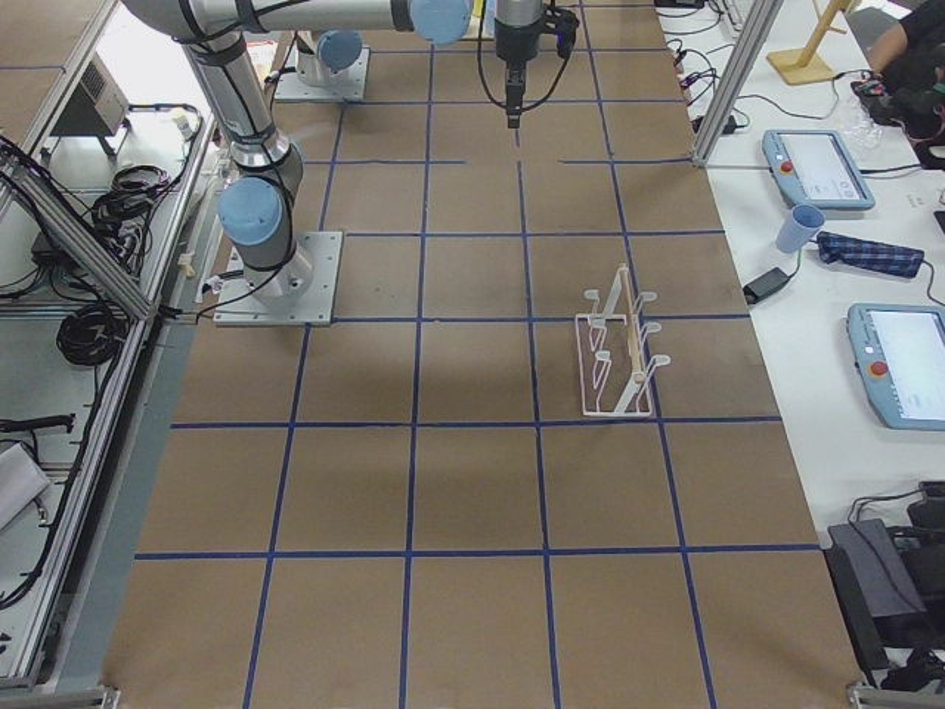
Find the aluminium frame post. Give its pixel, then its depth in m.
(758, 28), 1.101 m
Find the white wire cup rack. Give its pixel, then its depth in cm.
(616, 371), 111.5 cm
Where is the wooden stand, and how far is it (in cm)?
(795, 67), 171.1 cm
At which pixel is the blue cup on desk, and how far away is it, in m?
(802, 220), 1.301 m
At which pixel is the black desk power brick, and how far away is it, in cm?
(770, 281), 129.2 cm
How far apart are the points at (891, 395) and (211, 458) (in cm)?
137.1
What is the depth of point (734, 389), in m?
1.09
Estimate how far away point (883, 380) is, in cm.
114.6
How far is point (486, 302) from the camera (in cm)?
120.2
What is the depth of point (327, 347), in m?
1.15
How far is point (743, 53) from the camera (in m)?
1.15
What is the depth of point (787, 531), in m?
0.95
